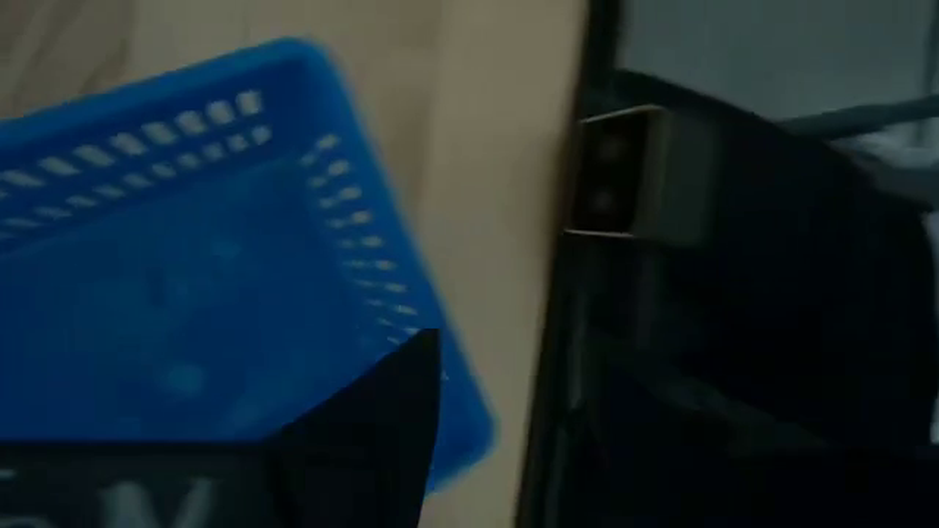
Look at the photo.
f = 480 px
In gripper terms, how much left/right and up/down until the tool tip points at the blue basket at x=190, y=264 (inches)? 4.2 inches left, 0.0 inches up
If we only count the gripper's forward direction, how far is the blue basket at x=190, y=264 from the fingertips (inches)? 2.2 inches
